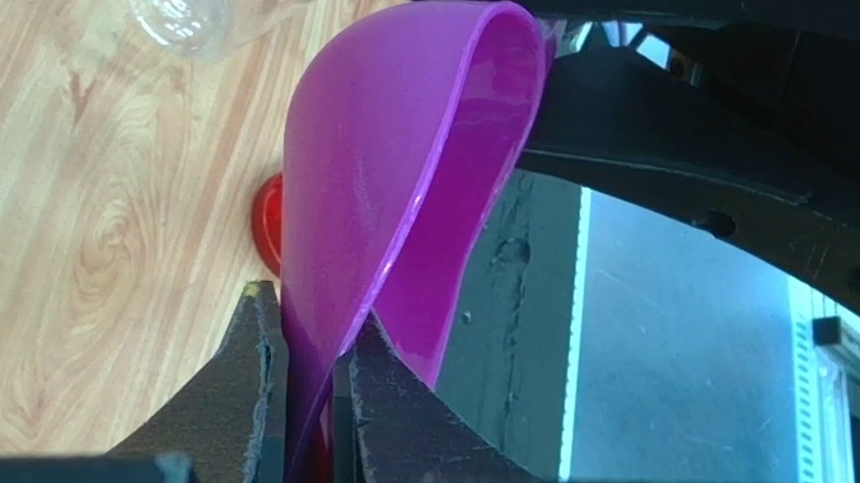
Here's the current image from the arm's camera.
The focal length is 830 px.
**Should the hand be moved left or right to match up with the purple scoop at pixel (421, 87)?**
right

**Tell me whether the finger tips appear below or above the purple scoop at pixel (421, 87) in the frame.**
below

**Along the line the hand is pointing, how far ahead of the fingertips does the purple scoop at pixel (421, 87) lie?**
about 1.6 centimeters

